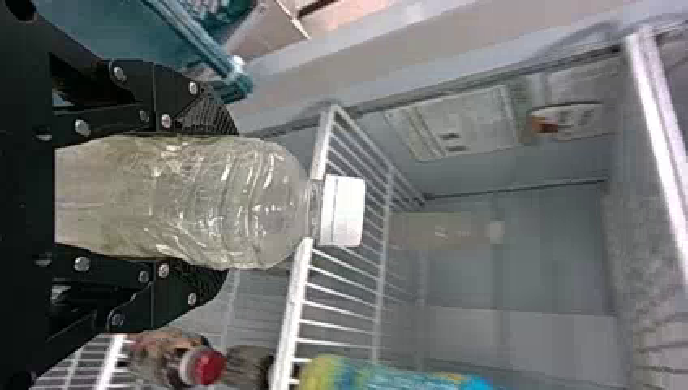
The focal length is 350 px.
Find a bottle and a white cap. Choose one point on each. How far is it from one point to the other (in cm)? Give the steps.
Bottle: at (211, 200), depth ≈ 13.0 cm
White cap: at (343, 189), depth ≈ 14.9 cm
Difference across the image ≈ 4.9 cm
Depth difference = 14.9 - 13.0 = 1.9 cm
Straight-line distance = √(difference across the image² + depth difference²) = √(4.9² + 1.9²) = 5.3 cm
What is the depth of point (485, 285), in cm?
57.2
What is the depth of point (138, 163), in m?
0.13
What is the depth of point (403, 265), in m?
0.58
